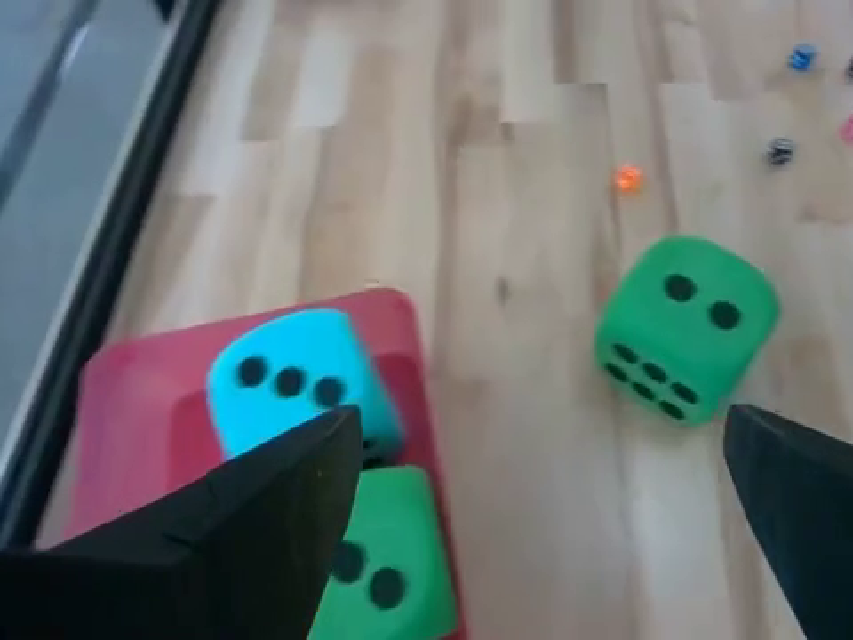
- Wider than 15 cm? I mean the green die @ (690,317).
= No.
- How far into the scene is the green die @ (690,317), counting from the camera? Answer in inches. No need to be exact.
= 12
